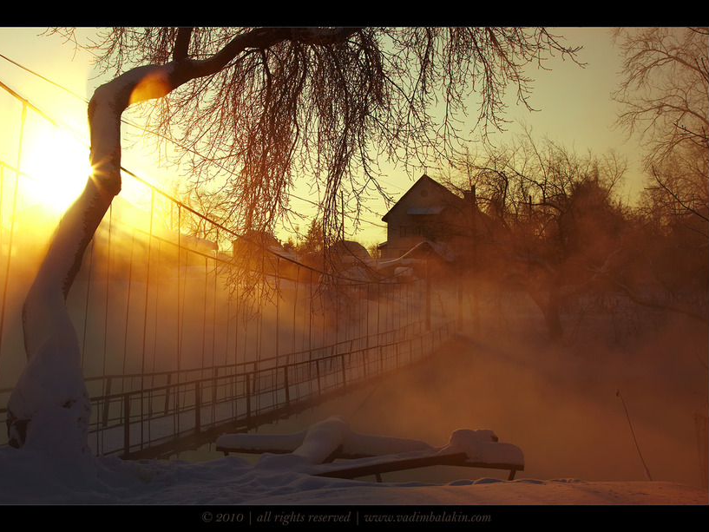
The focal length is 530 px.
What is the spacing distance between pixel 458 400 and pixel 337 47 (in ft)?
42.1

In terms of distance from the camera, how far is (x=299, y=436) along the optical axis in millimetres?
4938

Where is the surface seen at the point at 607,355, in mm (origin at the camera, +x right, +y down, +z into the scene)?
(9232, 3259, 19568)

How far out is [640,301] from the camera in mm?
17901

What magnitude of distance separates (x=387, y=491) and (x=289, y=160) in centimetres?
362

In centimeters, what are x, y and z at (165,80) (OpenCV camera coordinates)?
(-161, -158, 450)

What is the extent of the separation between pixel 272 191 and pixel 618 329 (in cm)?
1828

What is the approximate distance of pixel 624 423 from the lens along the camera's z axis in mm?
14766

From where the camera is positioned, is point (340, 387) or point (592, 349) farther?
point (592, 349)

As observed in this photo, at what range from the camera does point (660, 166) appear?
9319 millimetres

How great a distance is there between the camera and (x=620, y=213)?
18694 millimetres

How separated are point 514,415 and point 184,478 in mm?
13323

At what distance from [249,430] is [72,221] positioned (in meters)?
4.19

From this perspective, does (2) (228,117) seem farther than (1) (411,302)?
No

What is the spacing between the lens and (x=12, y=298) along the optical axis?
670 inches

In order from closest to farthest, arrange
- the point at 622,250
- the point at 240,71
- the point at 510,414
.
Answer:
the point at 240,71
the point at 510,414
the point at 622,250

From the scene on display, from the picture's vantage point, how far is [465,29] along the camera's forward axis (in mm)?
5111

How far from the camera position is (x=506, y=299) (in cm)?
2257

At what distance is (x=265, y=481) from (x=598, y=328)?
2005cm

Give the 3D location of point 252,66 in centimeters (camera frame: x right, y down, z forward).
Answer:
(-115, -226, 602)

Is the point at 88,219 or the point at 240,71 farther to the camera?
the point at 240,71

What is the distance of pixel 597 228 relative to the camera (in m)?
19.3

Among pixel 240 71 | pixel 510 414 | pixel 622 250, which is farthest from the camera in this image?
pixel 622 250
